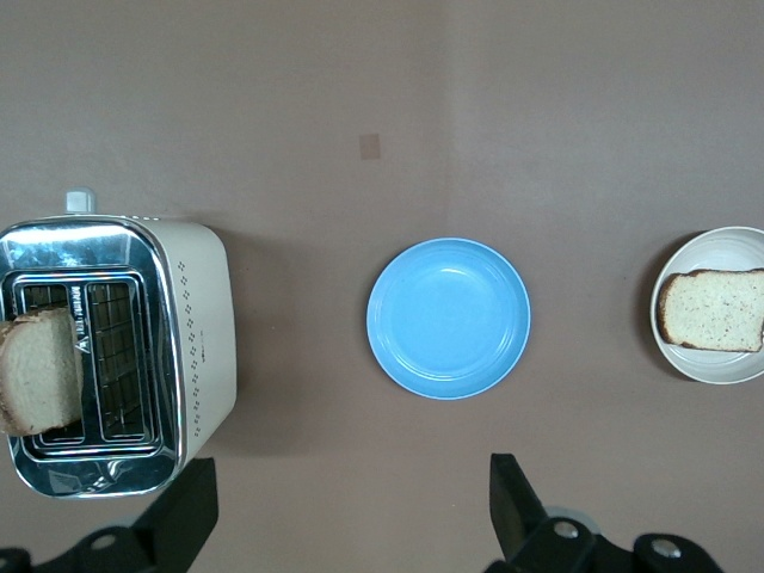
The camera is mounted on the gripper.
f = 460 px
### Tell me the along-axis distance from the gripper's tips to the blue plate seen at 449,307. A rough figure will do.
Roughly 41 cm.

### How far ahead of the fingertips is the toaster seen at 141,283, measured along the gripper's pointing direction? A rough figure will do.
Roughly 23 cm.

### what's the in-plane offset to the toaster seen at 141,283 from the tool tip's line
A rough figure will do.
Left 20 cm; up 5 cm.

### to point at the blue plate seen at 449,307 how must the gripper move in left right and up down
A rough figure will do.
Right 9 cm; up 1 cm.

